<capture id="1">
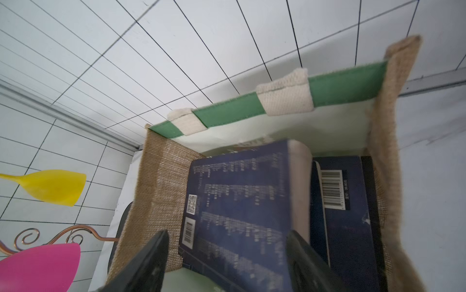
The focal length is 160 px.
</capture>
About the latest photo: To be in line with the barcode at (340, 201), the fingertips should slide 115 mm right.
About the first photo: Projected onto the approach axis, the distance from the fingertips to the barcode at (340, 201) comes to 63 mm.
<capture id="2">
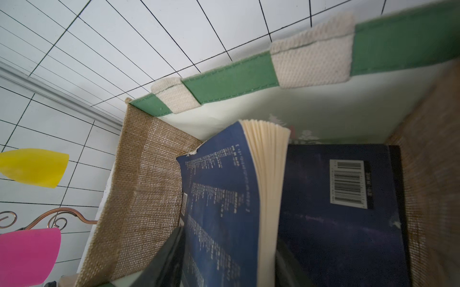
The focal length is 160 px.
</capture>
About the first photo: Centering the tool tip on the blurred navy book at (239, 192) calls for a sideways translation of 13 mm right.
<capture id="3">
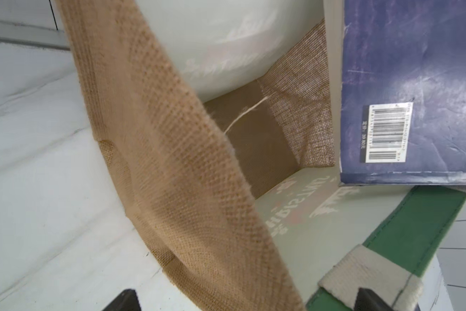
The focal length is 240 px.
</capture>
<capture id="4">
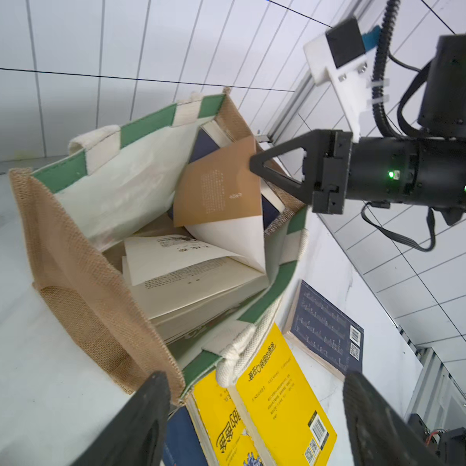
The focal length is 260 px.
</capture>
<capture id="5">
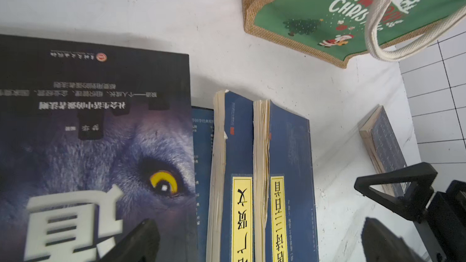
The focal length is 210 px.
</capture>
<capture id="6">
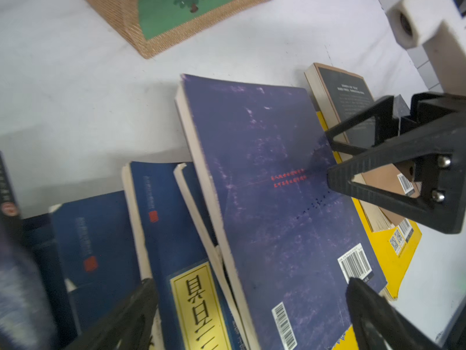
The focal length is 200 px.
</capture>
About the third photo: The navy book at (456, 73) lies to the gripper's right.
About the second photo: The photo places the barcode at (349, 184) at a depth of 143 mm.
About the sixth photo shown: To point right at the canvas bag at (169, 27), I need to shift 82 mm left and 125 mm up.
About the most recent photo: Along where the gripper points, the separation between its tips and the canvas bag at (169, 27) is 189 mm.
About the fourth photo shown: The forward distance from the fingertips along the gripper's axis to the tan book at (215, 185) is 245 mm.
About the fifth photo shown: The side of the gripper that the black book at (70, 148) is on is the left.
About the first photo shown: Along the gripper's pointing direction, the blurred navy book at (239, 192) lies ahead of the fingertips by 80 mm.
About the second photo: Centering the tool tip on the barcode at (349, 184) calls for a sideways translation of 111 mm right.
